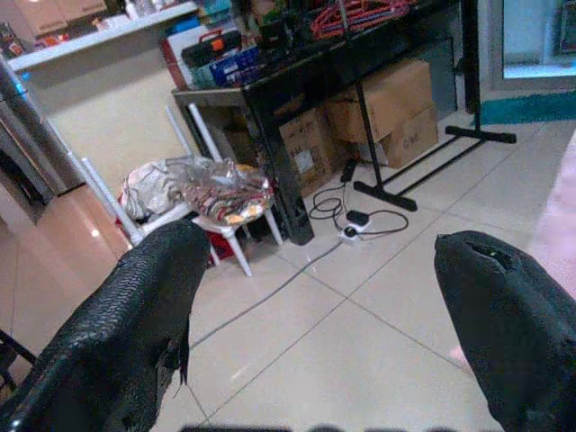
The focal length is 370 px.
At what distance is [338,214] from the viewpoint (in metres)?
1.610

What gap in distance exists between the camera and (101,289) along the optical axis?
0.068 meters

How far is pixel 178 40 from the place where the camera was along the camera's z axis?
1.530m

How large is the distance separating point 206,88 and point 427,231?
0.980 metres

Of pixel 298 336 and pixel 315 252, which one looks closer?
pixel 298 336

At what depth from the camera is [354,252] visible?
138.1 centimetres

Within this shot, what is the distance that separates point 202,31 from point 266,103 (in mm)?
576

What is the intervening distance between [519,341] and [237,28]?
1.786 m

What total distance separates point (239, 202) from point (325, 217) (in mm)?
452

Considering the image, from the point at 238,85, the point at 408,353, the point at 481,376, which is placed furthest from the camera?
the point at 238,85

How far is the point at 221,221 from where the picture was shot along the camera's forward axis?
132.8 cm

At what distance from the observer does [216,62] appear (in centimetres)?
146.0

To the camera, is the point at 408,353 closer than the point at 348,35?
Yes

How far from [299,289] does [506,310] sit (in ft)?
4.143

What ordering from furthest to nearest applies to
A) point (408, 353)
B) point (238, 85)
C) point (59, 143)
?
point (59, 143), point (238, 85), point (408, 353)

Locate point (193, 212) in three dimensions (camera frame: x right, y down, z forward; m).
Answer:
(-0.424, -0.009, 1.569)

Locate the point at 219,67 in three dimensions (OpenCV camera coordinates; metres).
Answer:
(-0.293, -0.585, 1.465)

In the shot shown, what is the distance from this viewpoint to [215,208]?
51.32 inches

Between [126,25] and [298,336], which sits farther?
[126,25]

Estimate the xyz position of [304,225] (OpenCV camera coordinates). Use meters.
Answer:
(0.049, 0.043, 1.506)

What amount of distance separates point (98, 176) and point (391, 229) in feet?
3.595

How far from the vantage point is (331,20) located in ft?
4.351

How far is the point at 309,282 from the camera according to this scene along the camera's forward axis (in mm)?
1326
